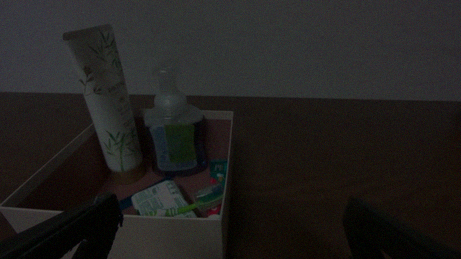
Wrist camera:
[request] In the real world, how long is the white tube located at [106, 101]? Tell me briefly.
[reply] Somewhere around 7.9 inches.
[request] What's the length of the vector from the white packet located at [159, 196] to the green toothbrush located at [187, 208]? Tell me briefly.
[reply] Close to 1.7 inches.
